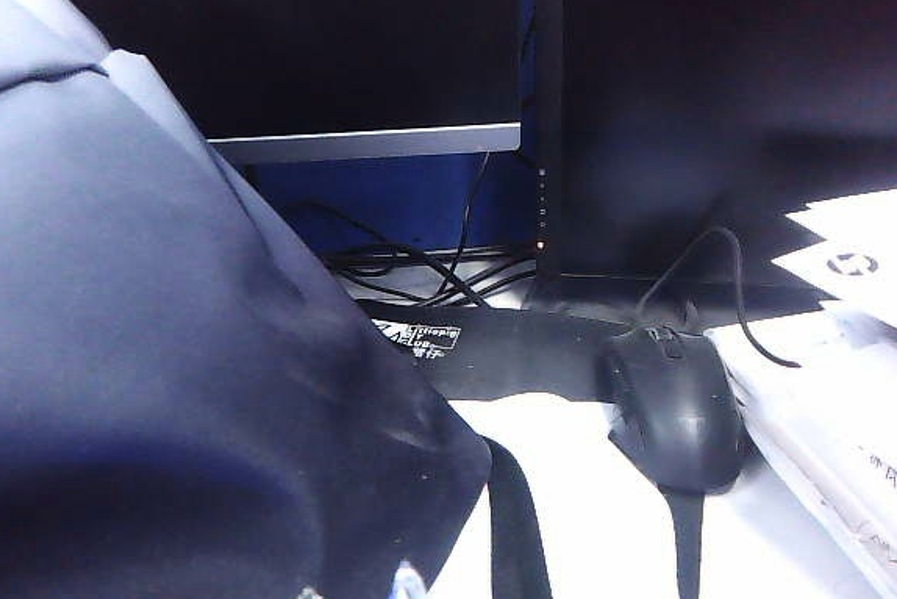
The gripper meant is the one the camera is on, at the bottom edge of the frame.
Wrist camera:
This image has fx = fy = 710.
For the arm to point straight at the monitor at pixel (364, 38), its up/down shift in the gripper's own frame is 0.5 cm up.
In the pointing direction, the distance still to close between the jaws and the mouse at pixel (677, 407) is 21.8 cm.
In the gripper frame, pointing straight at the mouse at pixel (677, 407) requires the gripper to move down.
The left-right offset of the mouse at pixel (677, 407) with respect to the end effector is 13.2 cm right.
